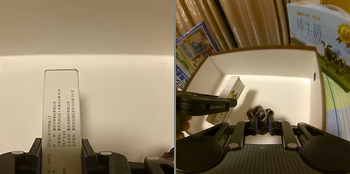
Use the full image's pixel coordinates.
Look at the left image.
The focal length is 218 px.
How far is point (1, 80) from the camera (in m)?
0.255
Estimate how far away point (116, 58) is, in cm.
28.4
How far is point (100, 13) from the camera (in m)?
0.216
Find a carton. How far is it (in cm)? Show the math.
Pixel: (61, 110)
Edges: (42, 135), (80, 135)
Size in pixels = 80 - 42 = 38 px
True size: about 2.5 cm
Depth = focal length * true size / size in pixels = 218 * 2.5 / 38 = 14.3 cm
